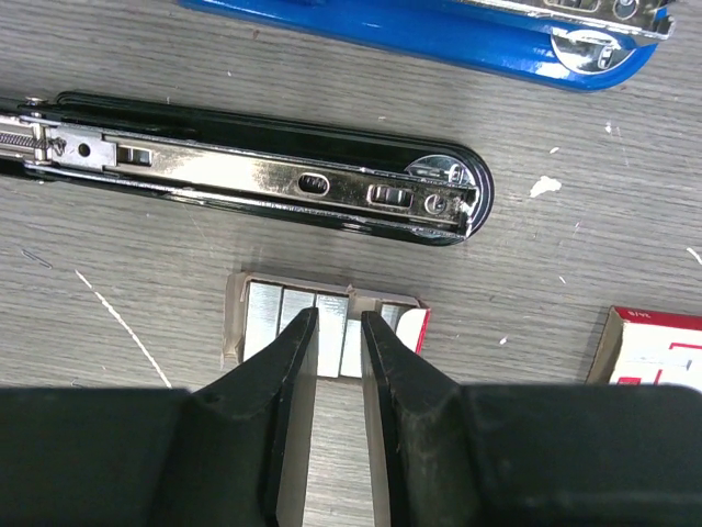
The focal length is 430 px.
What's the distance to the spot at (329, 120) from the camera position? No need to be exact. Reply in plain English.

From the lens, the spot at (329, 120) is about 15 centimetres away.

Report the point-to-point distance between the spot at (329, 120) and the spot at (181, 70). No need to be exact. Reply in plain English.

From the spot at (329, 120) to the spot at (181, 70) it is 5 centimetres.

The spot at (350, 359) from the spot at (87, 200), distance? No need to be exact. Reply in plain English.

Between the spot at (350, 359) and the spot at (87, 200), the distance is 12 centimetres.

Using depth, how far is the spot at (676, 334) from the spot at (550, 381)? No need to be exact. Reply in plain English.

Straight-line distance, the spot at (676, 334) to the spot at (550, 381): 5 centimetres.

Compute the depth of the spot at (181, 70) in camera coordinates. No need to be exact. Reply in plain English.

The camera sees the spot at (181, 70) at a depth of 15 centimetres.

From where this photo was taken, how far away is the spot at (550, 381)? No need to be exact. Reply in plain English.

The camera sees the spot at (550, 381) at a depth of 18 centimetres.

